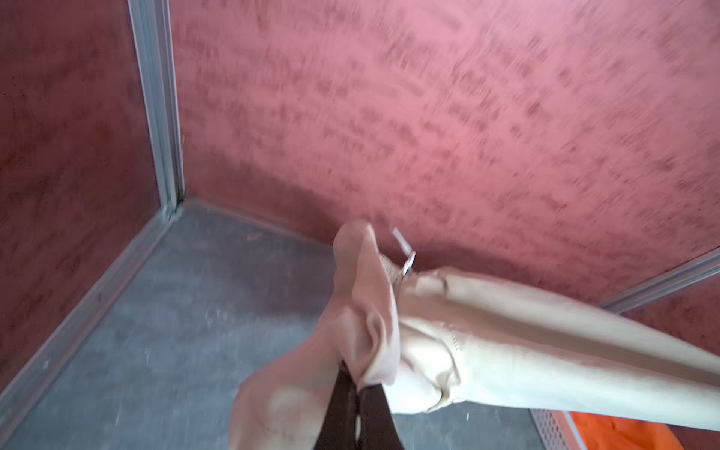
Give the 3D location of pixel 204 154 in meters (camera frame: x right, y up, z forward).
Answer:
(-0.306, 0.129, 0.509)

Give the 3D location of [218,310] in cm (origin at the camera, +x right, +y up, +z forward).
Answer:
(-24.3, -14.3, 44.5)

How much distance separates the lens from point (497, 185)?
1.642 ft

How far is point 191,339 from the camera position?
404 mm

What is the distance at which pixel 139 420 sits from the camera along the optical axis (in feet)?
1.079

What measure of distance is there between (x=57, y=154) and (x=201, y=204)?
275 millimetres

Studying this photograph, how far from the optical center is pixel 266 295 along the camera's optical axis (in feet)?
1.623

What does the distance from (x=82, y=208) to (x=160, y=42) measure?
24.9cm

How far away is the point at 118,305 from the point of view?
0.393m

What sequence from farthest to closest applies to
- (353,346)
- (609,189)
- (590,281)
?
(590,281) → (609,189) → (353,346)

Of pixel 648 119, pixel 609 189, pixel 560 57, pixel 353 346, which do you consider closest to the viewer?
pixel 353 346

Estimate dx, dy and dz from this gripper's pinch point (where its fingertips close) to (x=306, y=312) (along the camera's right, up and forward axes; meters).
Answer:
(-0.101, -0.115, 0.411)

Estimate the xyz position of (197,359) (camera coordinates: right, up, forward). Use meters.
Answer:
(-0.247, -0.197, 0.391)

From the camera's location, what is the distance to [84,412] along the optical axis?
0.315 meters

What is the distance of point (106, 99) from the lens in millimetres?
339

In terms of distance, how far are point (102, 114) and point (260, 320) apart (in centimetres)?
36.7

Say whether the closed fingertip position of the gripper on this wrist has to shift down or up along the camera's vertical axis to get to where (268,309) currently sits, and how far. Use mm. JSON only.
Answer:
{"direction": "down", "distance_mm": 101}

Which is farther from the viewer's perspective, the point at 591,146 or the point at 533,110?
the point at 591,146

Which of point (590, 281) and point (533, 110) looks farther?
point (590, 281)

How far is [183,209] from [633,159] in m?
0.866

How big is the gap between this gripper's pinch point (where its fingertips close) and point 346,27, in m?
0.397

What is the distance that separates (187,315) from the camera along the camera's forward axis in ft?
1.385

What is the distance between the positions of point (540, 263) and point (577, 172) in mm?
267

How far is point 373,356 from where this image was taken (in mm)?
88

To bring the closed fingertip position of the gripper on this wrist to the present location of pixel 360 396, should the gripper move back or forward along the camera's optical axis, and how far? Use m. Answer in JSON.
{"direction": "back", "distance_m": 0.022}

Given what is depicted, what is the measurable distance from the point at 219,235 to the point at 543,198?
672mm

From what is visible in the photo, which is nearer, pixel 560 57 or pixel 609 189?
pixel 560 57
